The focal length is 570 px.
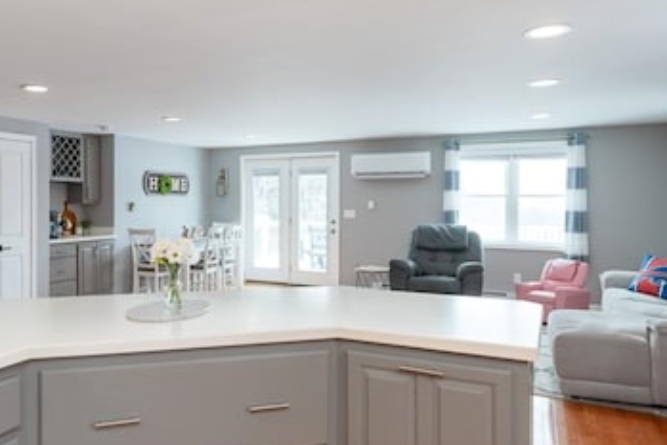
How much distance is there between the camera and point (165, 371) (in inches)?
71.0

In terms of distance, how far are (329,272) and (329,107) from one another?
3.80 metres

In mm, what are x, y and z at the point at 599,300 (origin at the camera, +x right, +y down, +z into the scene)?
(2977, 890, 7325)

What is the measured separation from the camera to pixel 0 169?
5.17m

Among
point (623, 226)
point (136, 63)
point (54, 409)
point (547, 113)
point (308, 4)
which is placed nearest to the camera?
point (54, 409)

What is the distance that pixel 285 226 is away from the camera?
881 cm

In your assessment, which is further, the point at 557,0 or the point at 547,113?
the point at 547,113

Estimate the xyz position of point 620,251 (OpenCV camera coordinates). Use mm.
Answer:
(3221, 316, 7360)

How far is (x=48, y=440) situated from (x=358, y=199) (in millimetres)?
6866

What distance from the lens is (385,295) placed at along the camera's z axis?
108 inches

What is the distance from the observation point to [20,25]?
250cm

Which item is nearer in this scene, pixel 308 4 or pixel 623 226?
pixel 308 4

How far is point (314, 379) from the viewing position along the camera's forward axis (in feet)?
6.64

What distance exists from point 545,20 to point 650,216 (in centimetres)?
517

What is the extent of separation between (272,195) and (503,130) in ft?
11.1

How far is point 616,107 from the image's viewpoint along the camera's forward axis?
5.79 m

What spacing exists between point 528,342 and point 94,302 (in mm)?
1667

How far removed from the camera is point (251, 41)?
296cm

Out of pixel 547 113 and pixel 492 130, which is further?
pixel 492 130

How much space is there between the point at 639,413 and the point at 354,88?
2.79 m

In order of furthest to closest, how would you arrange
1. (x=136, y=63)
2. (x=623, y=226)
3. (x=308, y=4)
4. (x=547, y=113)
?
(x=623, y=226)
(x=547, y=113)
(x=136, y=63)
(x=308, y=4)

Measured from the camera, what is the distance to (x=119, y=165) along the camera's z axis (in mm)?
7032

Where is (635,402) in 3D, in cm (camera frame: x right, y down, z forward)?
(183, 111, 402)
